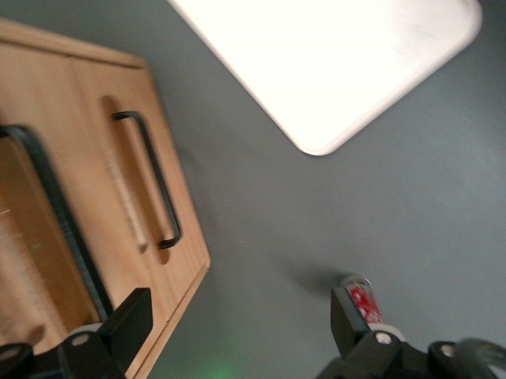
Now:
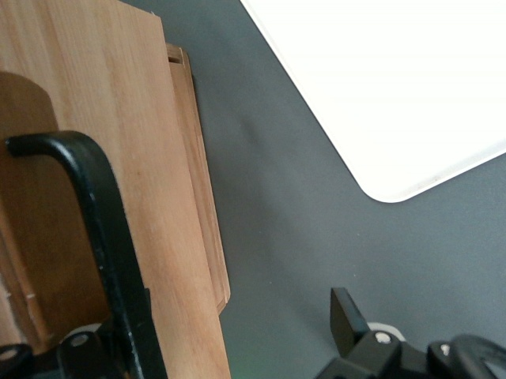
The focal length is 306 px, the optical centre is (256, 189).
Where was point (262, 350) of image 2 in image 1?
[244, 302]
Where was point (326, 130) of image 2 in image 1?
[267, 109]
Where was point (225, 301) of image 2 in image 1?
[207, 265]
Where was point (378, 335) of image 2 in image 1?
on the gripper
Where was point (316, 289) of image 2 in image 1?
[279, 238]
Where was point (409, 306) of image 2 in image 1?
[349, 235]
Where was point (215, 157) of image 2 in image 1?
[182, 144]
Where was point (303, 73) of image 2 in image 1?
[242, 68]
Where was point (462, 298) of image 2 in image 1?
[383, 219]
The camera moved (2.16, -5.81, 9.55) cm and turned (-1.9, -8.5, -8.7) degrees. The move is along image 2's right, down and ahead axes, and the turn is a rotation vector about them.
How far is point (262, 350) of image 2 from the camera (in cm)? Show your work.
Same point in image 1: (244, 302)
Lens distortion: small
With the camera's turn undone = (244, 302) rotated by (1.9, 8.5, 8.7) degrees = (273, 291)
Shift in y = 291 - 350 = -59 px
Pixels from centre = 291 - 189 = 102 px
Depth = (focal length · move down - pixels from centre · move ahead) / shift = (306 · (-5.81) - 102 · 9.55) / (-59) = (-1777.86 - 974.1) / (-59) = -2751.96 / (-59) = 46.6 cm
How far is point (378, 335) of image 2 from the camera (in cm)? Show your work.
Same point in image 1: it moves with the camera, so can't triangulate
Estimated depth ≈ 9.7 cm
